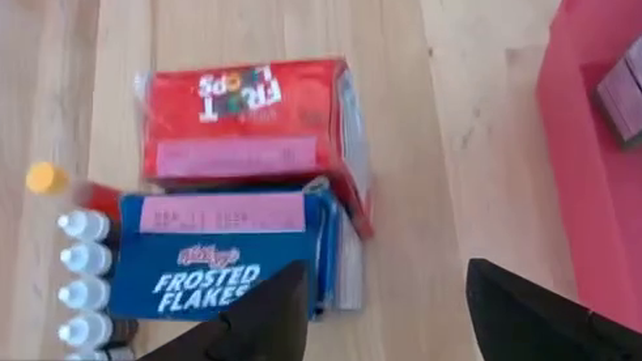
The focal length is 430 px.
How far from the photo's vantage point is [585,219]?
192mm

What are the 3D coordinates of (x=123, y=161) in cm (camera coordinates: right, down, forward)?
(-13.1, -1.2, 29.0)

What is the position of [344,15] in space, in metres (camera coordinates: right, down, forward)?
(0.016, -0.111, 0.290)

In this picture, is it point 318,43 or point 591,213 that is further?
point 318,43

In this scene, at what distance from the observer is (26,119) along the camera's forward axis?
31.4 cm

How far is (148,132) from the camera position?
14.7 centimetres

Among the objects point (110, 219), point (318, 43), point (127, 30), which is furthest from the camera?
point (127, 30)

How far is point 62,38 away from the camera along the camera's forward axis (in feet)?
1.080

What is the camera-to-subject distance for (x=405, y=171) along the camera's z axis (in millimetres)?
252

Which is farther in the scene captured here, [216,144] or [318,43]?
[318,43]

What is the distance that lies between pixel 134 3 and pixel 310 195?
271 millimetres

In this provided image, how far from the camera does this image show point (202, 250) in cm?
13.4

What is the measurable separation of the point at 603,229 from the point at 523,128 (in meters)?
0.091

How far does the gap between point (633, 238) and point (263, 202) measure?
0.206 meters

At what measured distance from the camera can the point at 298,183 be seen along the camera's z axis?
0.139 m

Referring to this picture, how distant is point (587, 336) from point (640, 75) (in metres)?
0.190

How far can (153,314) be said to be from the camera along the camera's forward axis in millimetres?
130

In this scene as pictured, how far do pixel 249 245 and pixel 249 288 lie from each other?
0.52 inches

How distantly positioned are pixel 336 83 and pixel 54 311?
0.243 m

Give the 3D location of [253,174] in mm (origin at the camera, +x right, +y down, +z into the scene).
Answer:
(-21, -2, 137)

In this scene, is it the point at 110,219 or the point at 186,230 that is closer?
the point at 186,230

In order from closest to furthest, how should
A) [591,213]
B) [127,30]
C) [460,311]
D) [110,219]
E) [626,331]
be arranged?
[626,331]
[591,213]
[460,311]
[110,219]
[127,30]

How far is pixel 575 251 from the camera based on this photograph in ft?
0.704
